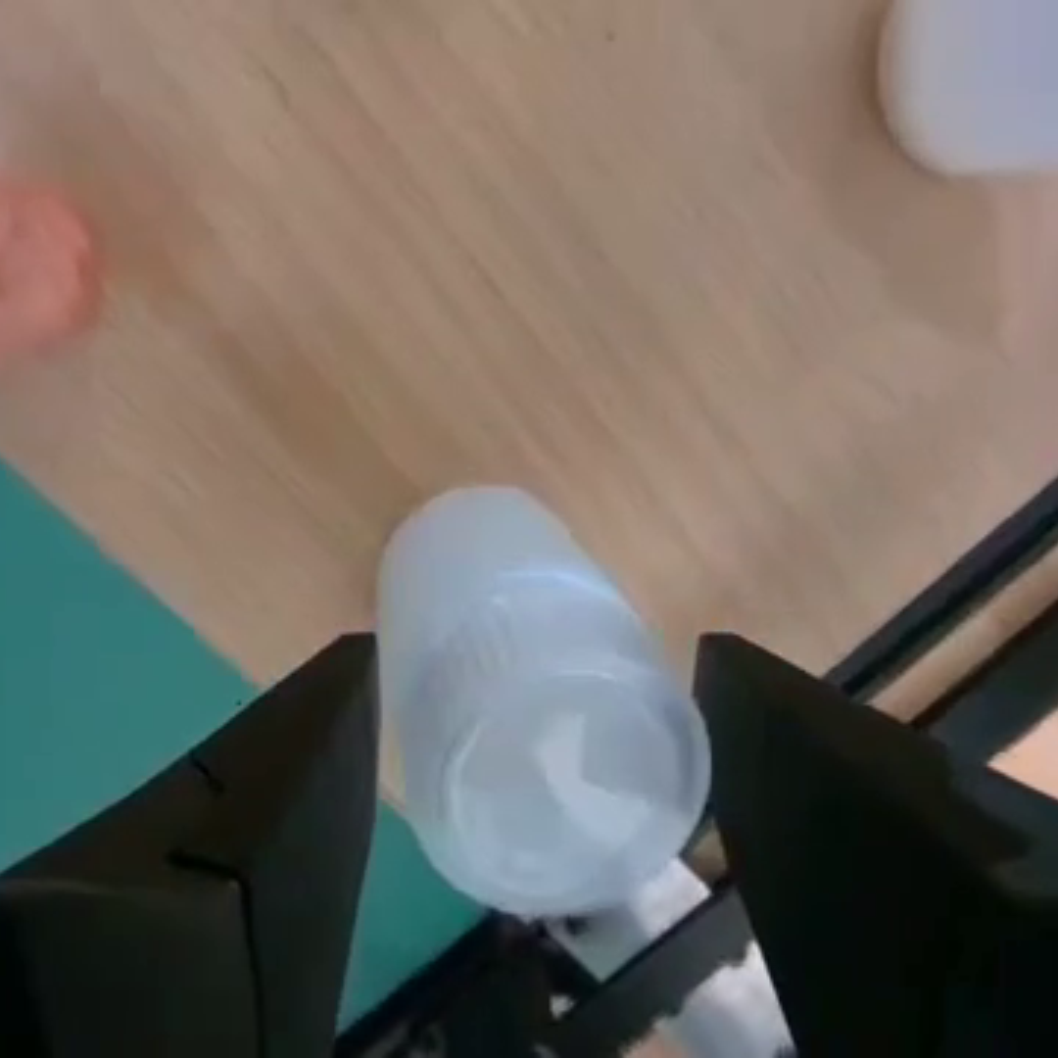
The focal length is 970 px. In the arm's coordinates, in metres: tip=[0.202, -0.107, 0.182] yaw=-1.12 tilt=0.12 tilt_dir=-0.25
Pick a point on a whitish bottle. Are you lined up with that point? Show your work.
Whitish bottle: at (530, 706)
Going straight down, the gripper lands at: (560, 690)
Offset right in the picture ≈ -0.006 m
Offset up in the picture ≈ 0.006 m
Picture right, in the arm's axes = (cos(yaw), sin(yaw)) = (cos(-1.12), sin(-1.12)) = (0.436, -0.900)
Picture up, in the arm's axes = (-sin(yaw), cos(yaw)) = (0.900, 0.436)
Move = offset right × picture right + offset up × picture up = -0.006 × (0.436, -0.900) + 0.006 × (0.900, 0.436) = (0.003, 0.008) m
New position = tip + move = (0.202, -0.107) + (0.003, 0.008) = (0.205, -0.099) m
Distance to move = √(0.003² + 0.008²) = 0.009 m
Lined up (within 0.02 m)? 0.009 < 0.02, so yes
